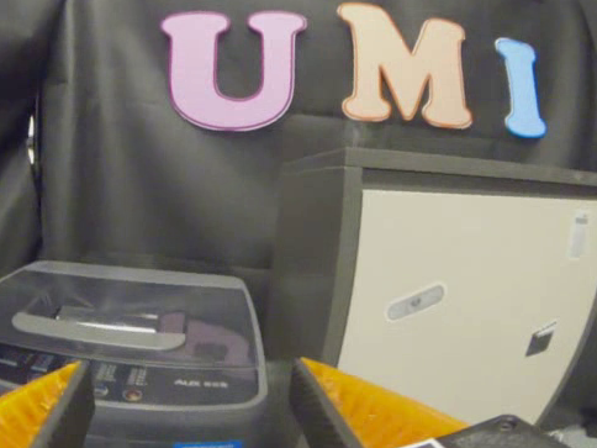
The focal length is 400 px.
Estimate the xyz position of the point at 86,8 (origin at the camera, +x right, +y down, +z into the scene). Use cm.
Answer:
(-39.4, -50.1, 61.6)

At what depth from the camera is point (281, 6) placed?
71.3 centimetres

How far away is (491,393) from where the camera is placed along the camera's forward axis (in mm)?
343

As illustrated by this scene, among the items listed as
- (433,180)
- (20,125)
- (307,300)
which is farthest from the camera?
(20,125)

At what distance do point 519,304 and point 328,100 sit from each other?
57.0cm

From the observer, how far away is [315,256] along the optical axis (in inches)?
12.79

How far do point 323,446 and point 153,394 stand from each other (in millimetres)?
253

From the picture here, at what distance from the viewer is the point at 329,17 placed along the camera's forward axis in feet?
2.393

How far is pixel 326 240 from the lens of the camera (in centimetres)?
30.0

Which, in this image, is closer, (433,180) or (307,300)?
(433,180)

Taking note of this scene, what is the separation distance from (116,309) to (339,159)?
0.394 meters

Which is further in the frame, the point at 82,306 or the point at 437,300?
the point at 82,306

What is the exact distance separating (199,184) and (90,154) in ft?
0.720

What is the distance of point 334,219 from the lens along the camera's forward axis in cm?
28.5

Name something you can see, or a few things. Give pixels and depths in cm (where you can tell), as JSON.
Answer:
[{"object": "small top-loading washing machine", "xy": [148, 435], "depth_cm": 26.7}, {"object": "pale bar handle", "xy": [98, 332]}, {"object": "taller cabinet", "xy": [457, 299], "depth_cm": 30.6}]

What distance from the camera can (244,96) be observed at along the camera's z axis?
0.732 meters

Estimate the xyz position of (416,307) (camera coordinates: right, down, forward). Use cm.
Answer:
(9.3, 7.3, 29.8)

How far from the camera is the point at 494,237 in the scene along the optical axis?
30.4 cm
